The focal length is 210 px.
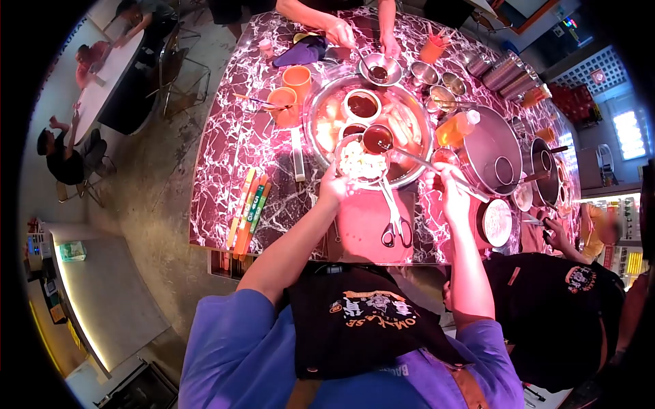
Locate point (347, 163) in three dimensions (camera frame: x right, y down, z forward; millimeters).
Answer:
(27, -130, 562)

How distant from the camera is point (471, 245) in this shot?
0.355 meters

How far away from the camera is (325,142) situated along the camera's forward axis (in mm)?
669

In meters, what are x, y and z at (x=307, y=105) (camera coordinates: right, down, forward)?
(-0.098, -0.348, 0.625)

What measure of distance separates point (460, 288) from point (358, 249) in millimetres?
331

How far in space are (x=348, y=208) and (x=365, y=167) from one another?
0.138 m

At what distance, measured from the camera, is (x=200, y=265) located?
53.12 inches

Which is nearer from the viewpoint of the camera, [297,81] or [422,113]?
[297,81]

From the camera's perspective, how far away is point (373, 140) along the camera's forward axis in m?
0.515

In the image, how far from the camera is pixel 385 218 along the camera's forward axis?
0.634 meters

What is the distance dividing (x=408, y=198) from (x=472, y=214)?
29.1 centimetres

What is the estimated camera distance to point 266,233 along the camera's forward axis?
609 millimetres

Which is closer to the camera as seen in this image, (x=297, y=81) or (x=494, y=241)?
(x=297, y=81)

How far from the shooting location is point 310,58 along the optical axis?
2.075 ft

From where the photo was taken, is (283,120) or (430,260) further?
(430,260)

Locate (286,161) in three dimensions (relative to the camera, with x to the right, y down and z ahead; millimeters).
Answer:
(-157, -155, 626)

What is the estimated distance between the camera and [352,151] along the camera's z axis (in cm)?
56.7

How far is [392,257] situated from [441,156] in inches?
15.40

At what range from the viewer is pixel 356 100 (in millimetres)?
676

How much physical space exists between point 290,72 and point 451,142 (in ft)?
1.928

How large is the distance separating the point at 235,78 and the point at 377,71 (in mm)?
529
